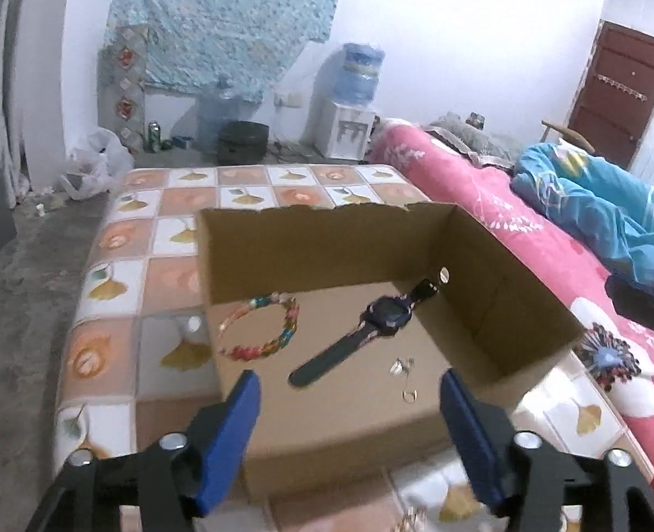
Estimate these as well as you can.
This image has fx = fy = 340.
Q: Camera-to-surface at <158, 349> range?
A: 28.7 cm.
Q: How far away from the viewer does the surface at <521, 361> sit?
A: About 29.5 cm.
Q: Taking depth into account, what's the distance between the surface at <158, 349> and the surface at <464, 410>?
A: Looks like 28.8 cm.
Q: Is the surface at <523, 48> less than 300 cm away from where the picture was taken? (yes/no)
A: yes
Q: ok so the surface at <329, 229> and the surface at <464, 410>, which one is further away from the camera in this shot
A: I think the surface at <329, 229>.
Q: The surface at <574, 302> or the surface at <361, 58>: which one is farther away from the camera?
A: The surface at <361, 58> is the farther one.
